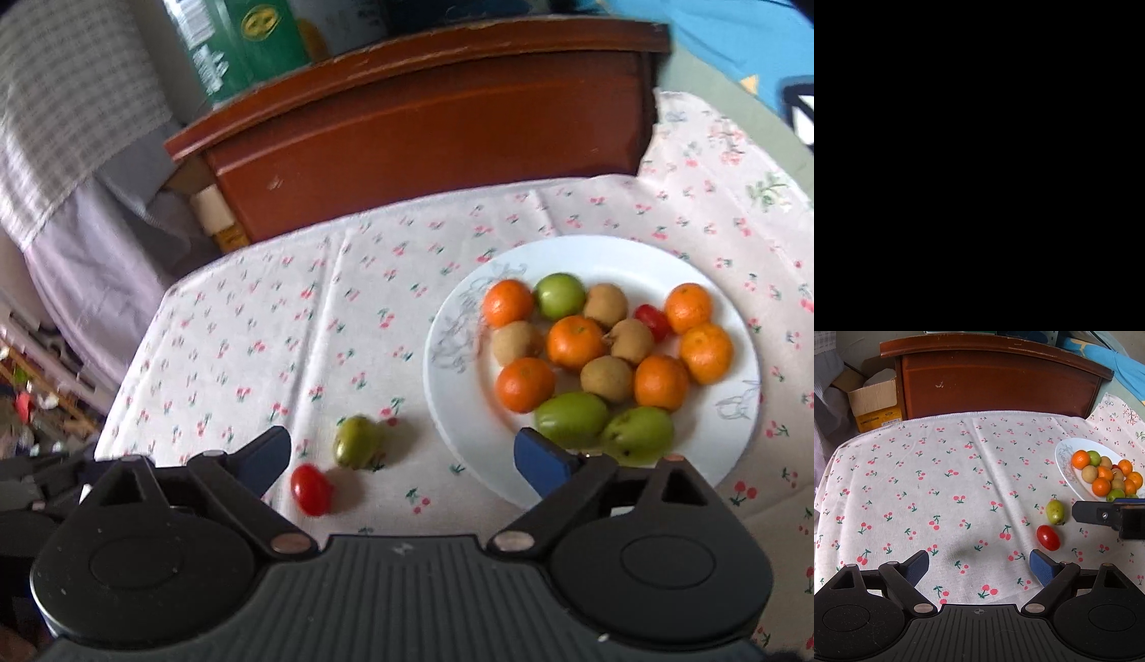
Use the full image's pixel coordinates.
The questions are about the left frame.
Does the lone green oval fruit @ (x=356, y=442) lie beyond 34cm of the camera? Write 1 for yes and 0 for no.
0
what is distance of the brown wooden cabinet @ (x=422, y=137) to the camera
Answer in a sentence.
The distance from the camera to the brown wooden cabinet @ (x=422, y=137) is 30.4cm.
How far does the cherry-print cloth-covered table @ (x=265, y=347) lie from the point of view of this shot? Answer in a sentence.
From where the picture was taken, the cherry-print cloth-covered table @ (x=265, y=347) is about 29.1cm away.
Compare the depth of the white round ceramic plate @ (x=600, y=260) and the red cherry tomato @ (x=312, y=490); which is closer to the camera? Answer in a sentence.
When the white round ceramic plate @ (x=600, y=260) and the red cherry tomato @ (x=312, y=490) are compared by distance to the camera, the closer is the red cherry tomato.
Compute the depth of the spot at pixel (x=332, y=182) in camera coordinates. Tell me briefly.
The spot at pixel (x=332, y=182) sits 34.2cm from the camera.
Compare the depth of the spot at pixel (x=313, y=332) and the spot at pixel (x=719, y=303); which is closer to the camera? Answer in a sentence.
Of the spot at pixel (x=313, y=332) and the spot at pixel (x=719, y=303), the camera is closer to the spot at pixel (x=719, y=303).
